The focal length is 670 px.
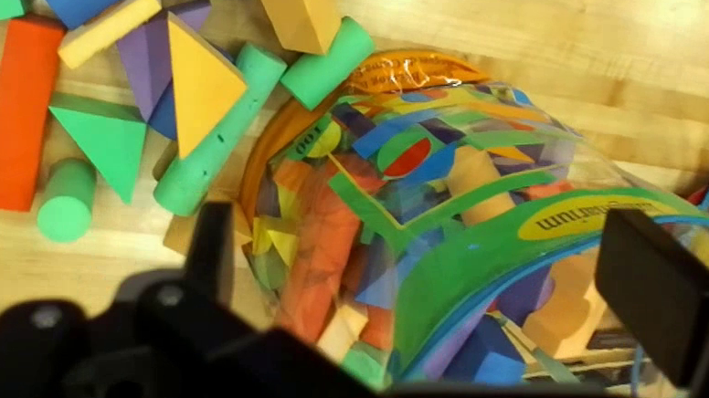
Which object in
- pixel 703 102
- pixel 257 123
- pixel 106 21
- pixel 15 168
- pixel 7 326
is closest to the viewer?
pixel 7 326

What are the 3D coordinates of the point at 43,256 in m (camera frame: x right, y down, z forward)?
(-0.269, 0.050, 0.564)

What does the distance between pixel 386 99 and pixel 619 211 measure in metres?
0.36

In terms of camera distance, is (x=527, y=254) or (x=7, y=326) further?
(x=527, y=254)

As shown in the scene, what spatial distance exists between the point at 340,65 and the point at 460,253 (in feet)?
0.72

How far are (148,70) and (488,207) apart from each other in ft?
0.89

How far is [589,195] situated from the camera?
0.37 metres

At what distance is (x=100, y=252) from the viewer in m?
0.58

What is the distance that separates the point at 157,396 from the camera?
0.370 ft

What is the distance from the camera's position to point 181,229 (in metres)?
0.57

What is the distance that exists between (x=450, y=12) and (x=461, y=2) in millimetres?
13

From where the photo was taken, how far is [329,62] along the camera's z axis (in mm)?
510

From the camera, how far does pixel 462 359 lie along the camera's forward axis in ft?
1.91

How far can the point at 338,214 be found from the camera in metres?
0.47

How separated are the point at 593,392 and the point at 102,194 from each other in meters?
0.52

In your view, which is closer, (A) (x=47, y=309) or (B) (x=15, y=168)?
(A) (x=47, y=309)

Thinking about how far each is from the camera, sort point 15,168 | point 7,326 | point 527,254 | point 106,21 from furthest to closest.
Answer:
1. point 15,168
2. point 106,21
3. point 527,254
4. point 7,326

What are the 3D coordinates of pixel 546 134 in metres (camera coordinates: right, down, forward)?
(0.124, -0.042, 0.446)

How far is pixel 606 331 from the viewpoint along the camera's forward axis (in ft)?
1.94

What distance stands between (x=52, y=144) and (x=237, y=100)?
0.16 meters

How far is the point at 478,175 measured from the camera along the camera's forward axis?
39.5cm

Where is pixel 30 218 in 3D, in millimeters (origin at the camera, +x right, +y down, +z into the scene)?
(-272, 17, 546)

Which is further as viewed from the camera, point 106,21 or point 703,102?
point 703,102
